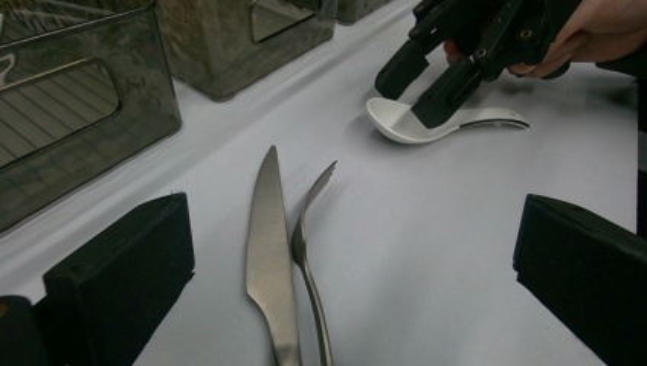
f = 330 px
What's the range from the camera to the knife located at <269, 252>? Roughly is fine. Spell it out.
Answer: one hundred sixty-one millimetres
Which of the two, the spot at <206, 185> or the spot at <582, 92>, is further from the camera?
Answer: the spot at <582, 92>
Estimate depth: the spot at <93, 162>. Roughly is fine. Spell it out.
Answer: one hundred seventy-six millimetres
